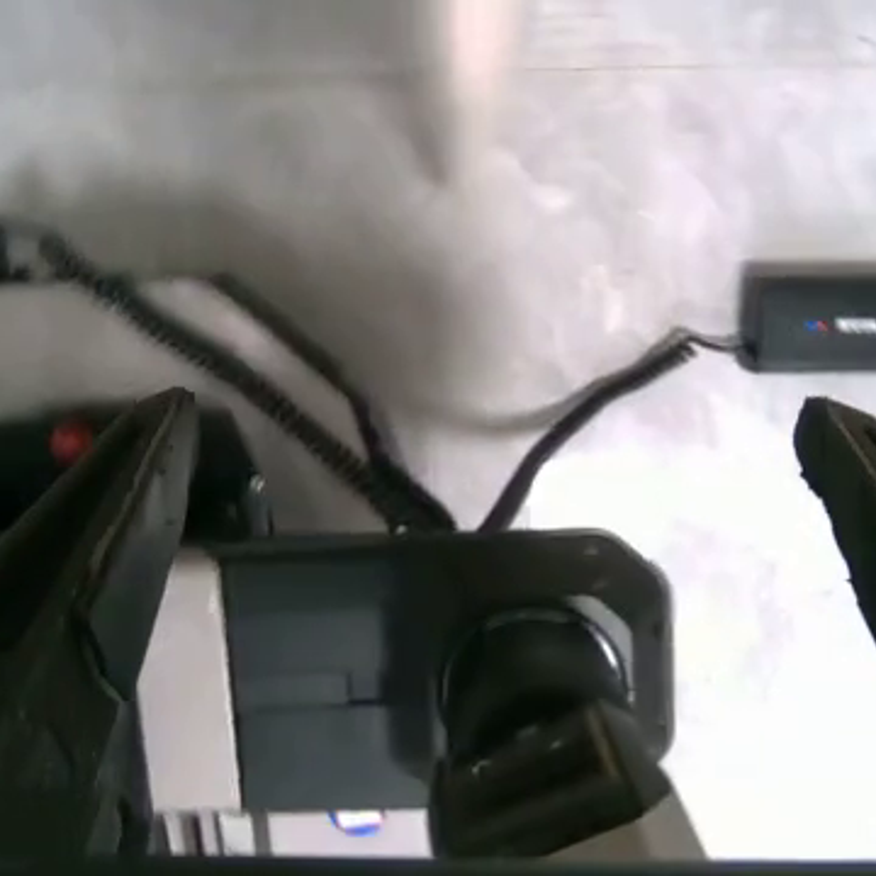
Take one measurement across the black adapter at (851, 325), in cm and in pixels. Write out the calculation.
True size ≈ 11.1 cm
Edge pixels: (851, 264), (851, 371)
Size in pixels = 371 - 264 = 107 px
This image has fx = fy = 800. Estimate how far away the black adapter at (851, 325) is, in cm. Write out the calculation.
Depth = focal length · true size / size in pixels = 800 · 11.1 / 107 = 83.0 cm
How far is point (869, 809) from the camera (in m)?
0.980
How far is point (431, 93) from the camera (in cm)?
79.0
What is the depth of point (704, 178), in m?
0.806
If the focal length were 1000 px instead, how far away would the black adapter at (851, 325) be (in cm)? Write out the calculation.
Depth = focal length · true size / size in pixels = 1000 · 11.1 / 107 = 103.7 cm
